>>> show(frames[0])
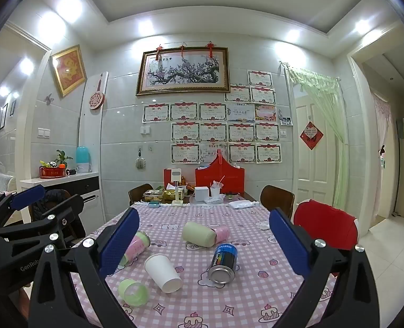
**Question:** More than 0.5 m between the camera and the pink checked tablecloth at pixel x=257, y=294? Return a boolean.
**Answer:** false

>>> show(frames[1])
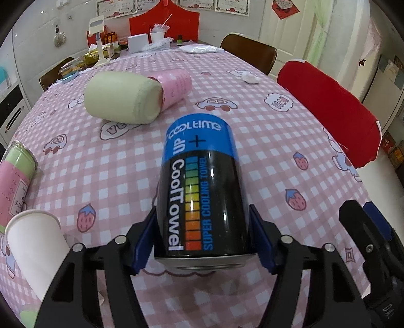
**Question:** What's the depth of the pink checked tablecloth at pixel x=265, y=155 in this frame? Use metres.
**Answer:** 0.189 m

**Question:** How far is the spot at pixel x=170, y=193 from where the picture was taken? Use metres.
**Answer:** 0.091 m

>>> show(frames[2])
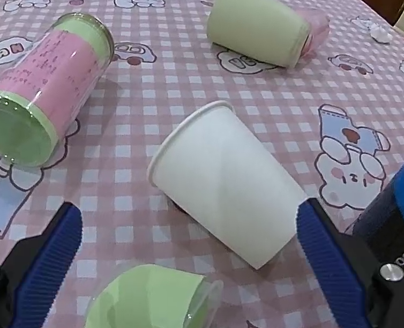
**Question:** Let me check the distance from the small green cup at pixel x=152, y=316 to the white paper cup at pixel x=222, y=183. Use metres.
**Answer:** 0.081 m

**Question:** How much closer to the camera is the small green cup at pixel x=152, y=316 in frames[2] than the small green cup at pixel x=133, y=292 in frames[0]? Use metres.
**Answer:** 0.112 m

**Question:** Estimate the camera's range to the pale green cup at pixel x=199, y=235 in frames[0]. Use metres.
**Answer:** 0.495 m

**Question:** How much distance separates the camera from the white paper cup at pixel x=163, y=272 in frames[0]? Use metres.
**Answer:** 0.294 m

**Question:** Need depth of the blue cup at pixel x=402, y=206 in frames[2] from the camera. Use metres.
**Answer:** 0.148 m

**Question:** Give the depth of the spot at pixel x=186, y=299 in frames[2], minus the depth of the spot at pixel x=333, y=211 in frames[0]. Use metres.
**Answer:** -0.390 m

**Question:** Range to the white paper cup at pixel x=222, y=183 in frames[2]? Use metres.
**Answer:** 0.176 m

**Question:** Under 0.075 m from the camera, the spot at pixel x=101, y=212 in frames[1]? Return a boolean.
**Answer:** false

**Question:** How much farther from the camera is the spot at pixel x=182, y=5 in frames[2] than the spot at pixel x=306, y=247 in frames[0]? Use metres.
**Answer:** 0.377 m

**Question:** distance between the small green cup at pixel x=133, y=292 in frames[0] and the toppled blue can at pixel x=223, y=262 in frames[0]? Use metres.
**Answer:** 0.213 m

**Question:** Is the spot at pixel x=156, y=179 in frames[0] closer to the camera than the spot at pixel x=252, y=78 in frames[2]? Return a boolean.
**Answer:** false

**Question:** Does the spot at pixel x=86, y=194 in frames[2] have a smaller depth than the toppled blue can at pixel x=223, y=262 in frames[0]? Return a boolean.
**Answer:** true

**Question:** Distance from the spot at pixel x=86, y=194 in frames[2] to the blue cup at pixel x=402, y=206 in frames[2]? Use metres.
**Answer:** 0.195 m

